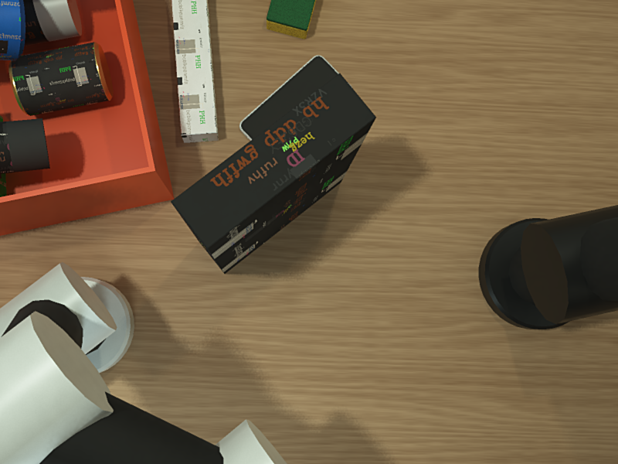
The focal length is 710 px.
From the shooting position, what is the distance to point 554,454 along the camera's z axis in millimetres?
924

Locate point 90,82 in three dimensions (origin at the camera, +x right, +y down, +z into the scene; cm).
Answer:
(-26.9, -18.4, 87.9)

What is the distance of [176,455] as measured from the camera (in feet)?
1.745

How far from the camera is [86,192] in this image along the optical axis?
2.611ft

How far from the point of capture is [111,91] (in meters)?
0.921

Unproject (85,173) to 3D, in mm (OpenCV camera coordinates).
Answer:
(-291, -76, 930)

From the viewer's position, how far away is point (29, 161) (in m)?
0.831

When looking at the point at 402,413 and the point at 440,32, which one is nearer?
the point at 402,413

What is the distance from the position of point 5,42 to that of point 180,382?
453 mm

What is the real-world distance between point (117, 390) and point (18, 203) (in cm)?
27.2

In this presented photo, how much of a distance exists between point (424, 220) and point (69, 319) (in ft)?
1.580

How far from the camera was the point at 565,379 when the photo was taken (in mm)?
938

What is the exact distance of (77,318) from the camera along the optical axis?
2.335ft

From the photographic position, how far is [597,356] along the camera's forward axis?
3.101 ft

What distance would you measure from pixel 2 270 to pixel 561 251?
67.2 centimetres

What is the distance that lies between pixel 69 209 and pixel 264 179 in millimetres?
326

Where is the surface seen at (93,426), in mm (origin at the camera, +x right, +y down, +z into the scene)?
(-152, 137, 504)

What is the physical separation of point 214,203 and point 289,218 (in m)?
0.259

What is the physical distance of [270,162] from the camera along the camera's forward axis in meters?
0.646

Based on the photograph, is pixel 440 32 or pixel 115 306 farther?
pixel 440 32
